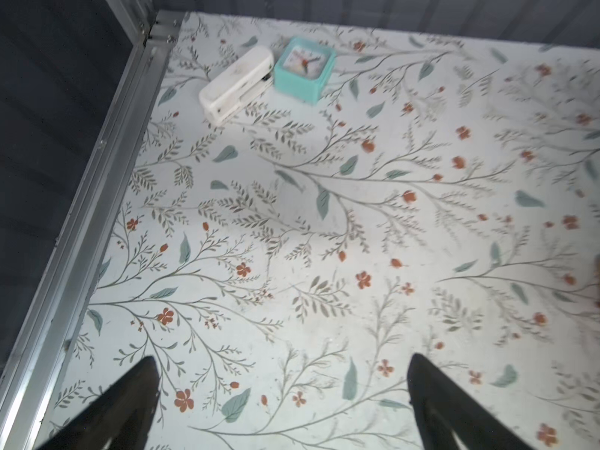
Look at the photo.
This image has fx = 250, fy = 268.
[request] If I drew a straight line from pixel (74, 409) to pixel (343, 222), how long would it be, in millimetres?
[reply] 321 millimetres
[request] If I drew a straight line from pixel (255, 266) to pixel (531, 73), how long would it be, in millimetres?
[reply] 420 millimetres
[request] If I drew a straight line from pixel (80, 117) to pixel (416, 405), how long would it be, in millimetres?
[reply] 436 millimetres
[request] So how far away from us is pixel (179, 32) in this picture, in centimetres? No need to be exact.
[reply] 35 centimetres
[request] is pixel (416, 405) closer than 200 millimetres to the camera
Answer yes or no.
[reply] yes
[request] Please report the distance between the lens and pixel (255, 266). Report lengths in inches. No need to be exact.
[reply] 11 inches
